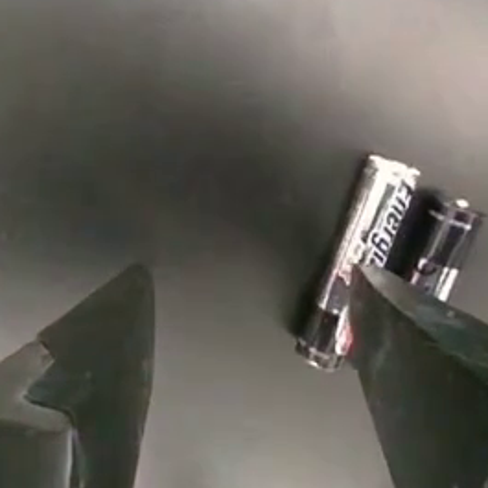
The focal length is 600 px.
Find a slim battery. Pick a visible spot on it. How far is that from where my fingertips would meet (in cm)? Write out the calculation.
Where the fingertips would meet: pixel (249, 290), depth ≈ 10.9 cm
Slim battery: pixel (382, 197), depth ≈ 11.9 cm
Forward = object depth − fingertip depth = 11.9 − 10.9 = 1.0 cm
Right of the fingertips ≈ 2.7 cm
Down from the fingertips ≈ -1.7 cm
Straight-line distance = √(forward² + right² + down²) = √(1.0² + 2.7² + (-1.7)²) = 3.3 cm
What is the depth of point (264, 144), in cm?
12.2
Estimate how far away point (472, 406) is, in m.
0.065
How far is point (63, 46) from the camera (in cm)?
11.3
